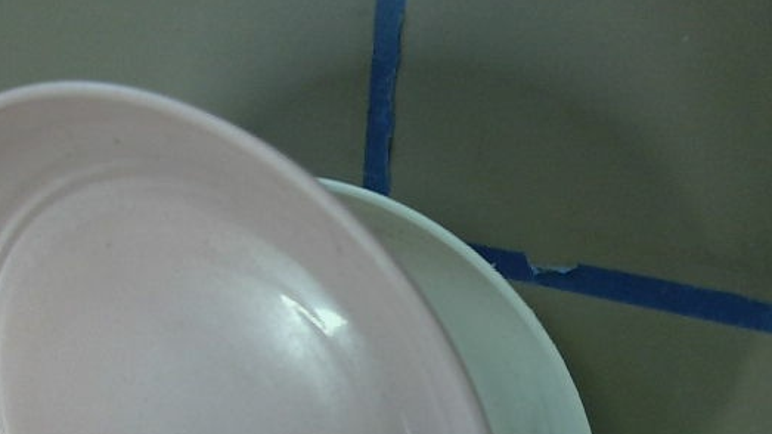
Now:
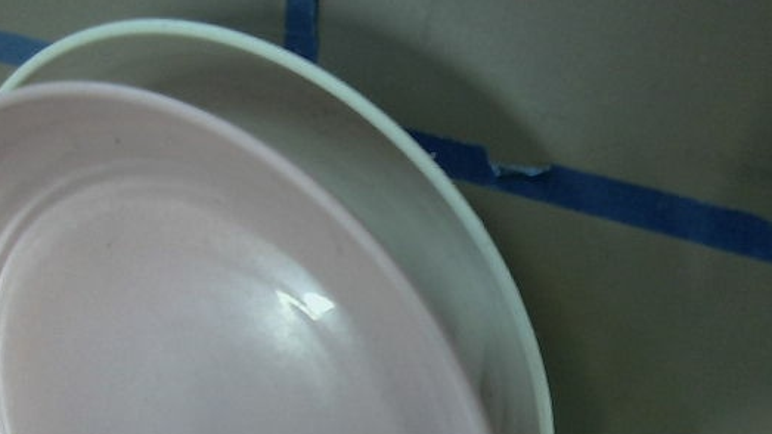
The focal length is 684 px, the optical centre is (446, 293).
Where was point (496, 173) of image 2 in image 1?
[535, 272]
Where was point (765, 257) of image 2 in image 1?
[748, 326]
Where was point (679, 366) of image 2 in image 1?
[691, 415]
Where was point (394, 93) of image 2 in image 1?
[452, 216]
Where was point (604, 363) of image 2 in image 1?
[631, 417]
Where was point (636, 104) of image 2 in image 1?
[640, 217]
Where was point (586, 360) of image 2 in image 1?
[616, 415]
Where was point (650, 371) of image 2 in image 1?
[668, 420]
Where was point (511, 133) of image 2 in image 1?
[545, 242]
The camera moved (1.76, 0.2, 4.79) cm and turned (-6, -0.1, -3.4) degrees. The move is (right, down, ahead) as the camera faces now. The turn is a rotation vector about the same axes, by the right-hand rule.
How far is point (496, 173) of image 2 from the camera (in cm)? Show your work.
Match in image 1: (535, 272)
Lens distortion: small
Without the rotation = (535, 272) rotated by (6, 0.1, 3.4) degrees = (540, 205)
Parallax in x = 540 − 496 = 44 px
Pixels from centre = 540 − 446 = 94 px
Depth = (focal length × move right − pixels from centre × move ahead) / parallax = (684 × 1.76 − 94 × 4.79) / 44 = (1203.84 − 450.26) / 44 = 753.58 / 44 = 17.1 cm
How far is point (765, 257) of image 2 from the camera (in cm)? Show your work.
Match in image 1: (748, 326)
Lens distortion: small
Without the rotation = (748, 326) rotated by (6, 0.1, 3.4) degrees = (749, 272)
Parallax in x = 749 − 765 = -16 px
Pixels from centre = 749 − 446 = 303 px
Depth = (focal length × move right − pixels from centre × move ahead) / parallax = (684 × 1.76 − 303 × 4.79) / (-16) = (1203.84 − 1451.37) / (-16) = -247.53 / (-16) = 15.5 cm
